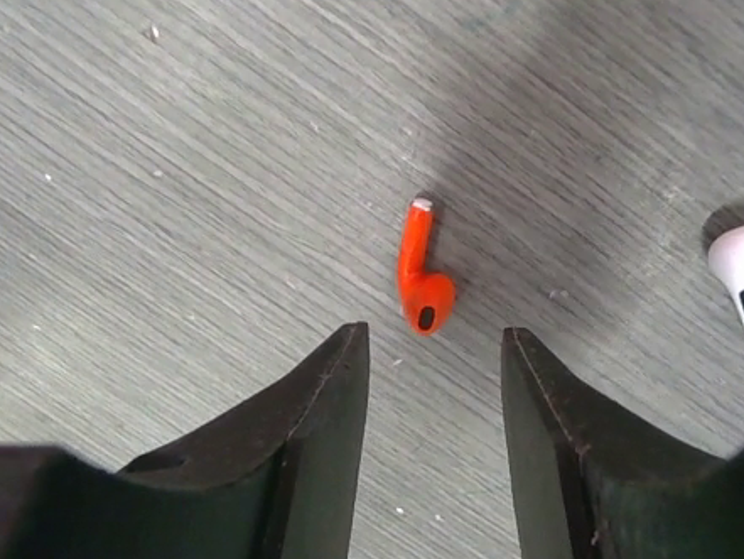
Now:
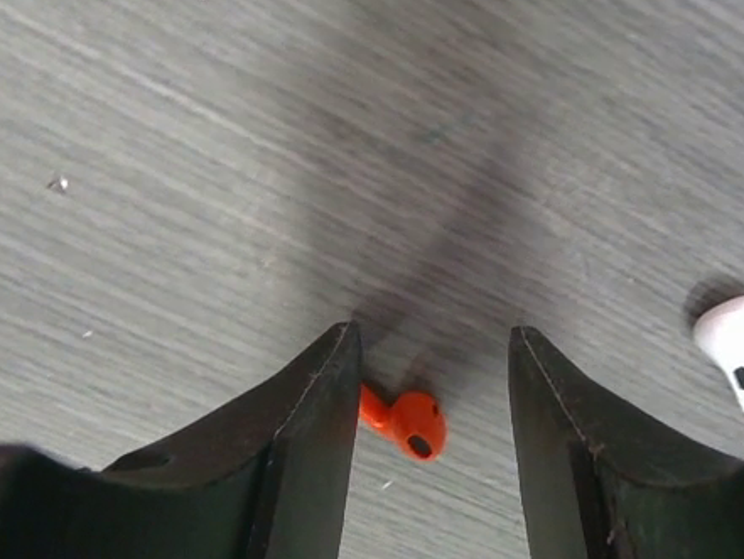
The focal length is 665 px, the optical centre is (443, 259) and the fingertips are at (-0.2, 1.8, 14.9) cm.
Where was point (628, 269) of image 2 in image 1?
[651, 182]
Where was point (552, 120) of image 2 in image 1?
[592, 21]
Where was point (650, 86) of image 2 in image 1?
out of view
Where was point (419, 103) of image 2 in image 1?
out of view
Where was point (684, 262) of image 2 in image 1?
[709, 183]
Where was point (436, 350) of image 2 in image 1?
[457, 235]
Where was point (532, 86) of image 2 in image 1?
out of view
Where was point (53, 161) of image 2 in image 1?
[149, 11]
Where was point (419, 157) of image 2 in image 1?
[462, 43]
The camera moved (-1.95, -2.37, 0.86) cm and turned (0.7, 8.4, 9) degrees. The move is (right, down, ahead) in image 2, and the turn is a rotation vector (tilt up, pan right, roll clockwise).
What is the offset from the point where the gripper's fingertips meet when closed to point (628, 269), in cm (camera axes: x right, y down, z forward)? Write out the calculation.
In image 1: (651, 182)
Lens distortion: small
With the camera's turn undone = (651, 182) rotated by (-0.7, -8.4, -9) degrees = (535, 170)
Disparity in y = 170 - 269 = -99 px
Pixels from centre = 170 - 259 = -89 px
Depth = (focal length * move down - pixels from centre * move ahead) / disparity = (665 * (-2.37) - (-89) * 0.86) / (-99) = (-1576.05 - (-76.54)) / (-99) = -1499.51 / (-99) = 15.1 cm
Right of the camera = (x - centre x) * depth / focal length = (628 - 443) * 15.1 / 665 = 4.2 cm
Down from the camera = (y - centre y) * depth / focal length = (269 - 259) * 15.1 / 665 = 0.2 cm
Offset = (right, down, depth) - fingertips = (4.2, 0.2, 15.1) - (-0.2, 1.8, 14.9) = (4.4, -1.6, 0.2) cm
Between the fingers? maybe
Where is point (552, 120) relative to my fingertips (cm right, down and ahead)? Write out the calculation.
In image 1: (592, 21)
Lens distortion: small
With the camera's turn undone = (592, 21) rotated by (-0.7, -8.4, -9) degrees = (455, 22)
Disparity in y = 22 - 120 = -98 px
Pixels from centre = 22 - 259 = -237 px
Depth = (focal length * move down - pixels from centre * move ahead) / disparity = (665 * (-2.37) - (-237) * 0.86) / (-98) = (-1576.05 - (-203.82)) / (-98) = -1372.23 / (-98) = 14.0 cm
Right of the camera = (x - centre x) * depth / focal length = (552 - 443) * 14.0 / 665 = 2.3 cm
Down from the camera = (y - centre y) * depth / focal length = (120 - 259) * 14.0 / 665 = -2.9 cm
Offset = (right, down, depth) - fingertips = (2.3, -2.9, 14.0) - (-0.2, 1.8, 14.9) = (2.5, -4.7, -0.9) cm
Between the fingers? no
